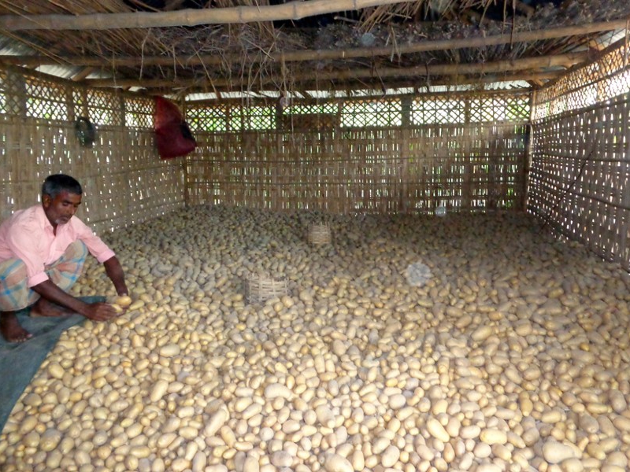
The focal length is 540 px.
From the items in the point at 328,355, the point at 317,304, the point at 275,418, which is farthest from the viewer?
the point at 317,304

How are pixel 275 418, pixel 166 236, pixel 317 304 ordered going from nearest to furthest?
1. pixel 275 418
2. pixel 317 304
3. pixel 166 236

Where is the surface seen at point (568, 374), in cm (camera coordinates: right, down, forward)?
(105, 58, 223)

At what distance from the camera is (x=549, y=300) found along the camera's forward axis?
2873 mm

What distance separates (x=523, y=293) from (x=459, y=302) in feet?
1.26

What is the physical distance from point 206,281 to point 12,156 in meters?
1.76

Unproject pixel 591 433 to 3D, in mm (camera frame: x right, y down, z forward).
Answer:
(990, 705, 1921)

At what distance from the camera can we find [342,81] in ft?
16.2

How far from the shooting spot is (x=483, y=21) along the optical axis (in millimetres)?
3274

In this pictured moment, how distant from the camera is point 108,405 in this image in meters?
2.16

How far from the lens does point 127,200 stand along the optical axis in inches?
210

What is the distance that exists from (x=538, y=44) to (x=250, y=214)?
10.8ft

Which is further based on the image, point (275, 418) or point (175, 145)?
point (175, 145)

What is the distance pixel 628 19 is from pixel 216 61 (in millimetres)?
2494

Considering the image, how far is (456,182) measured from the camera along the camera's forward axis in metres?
5.90

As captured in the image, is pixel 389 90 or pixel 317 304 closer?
pixel 317 304

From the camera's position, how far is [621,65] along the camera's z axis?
10.9 ft

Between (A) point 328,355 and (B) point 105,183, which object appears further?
(B) point 105,183

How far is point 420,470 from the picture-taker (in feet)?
5.93

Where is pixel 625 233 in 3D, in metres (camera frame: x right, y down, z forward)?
(1.86, -0.02, 3.22)

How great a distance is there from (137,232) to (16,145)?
53.0 inches

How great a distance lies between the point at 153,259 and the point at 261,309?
1.28 m

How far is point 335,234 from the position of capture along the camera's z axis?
4844 mm
